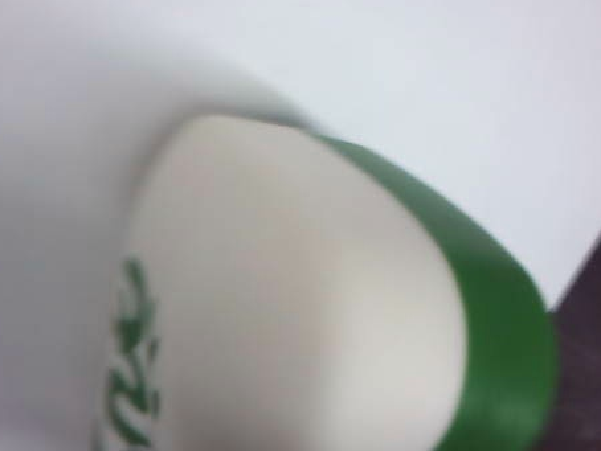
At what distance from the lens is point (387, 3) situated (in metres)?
0.15

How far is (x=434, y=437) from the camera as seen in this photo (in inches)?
3.32

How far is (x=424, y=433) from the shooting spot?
8.4cm

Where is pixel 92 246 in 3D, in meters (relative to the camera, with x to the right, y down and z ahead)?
(-0.047, 0.005, 0.135)

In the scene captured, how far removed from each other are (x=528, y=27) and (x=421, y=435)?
0.449ft

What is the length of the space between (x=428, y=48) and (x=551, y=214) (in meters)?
0.09

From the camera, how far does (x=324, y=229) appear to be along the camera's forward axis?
90mm

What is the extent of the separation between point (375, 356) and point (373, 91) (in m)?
0.09

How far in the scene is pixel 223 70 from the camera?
13.7 cm

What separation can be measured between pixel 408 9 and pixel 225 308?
0.10 meters

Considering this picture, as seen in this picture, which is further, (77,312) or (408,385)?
(77,312)

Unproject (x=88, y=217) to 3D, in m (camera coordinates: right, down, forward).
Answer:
(-0.047, -0.002, 0.133)

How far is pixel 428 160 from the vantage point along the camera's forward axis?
177mm

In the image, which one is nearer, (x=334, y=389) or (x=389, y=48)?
(x=334, y=389)

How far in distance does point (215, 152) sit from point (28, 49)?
44 millimetres

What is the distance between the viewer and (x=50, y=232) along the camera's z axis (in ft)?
0.42

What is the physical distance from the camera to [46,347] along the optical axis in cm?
13.8

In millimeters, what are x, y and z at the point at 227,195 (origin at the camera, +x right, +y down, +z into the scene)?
(-12, -5, 100)

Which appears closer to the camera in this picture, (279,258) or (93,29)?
(279,258)

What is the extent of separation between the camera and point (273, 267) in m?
0.09

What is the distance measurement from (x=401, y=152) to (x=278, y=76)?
0.149ft

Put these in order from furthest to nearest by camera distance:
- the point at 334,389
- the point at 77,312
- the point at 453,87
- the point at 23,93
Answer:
the point at 453,87, the point at 77,312, the point at 23,93, the point at 334,389

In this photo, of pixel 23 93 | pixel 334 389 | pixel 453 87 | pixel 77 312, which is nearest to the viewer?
pixel 334 389
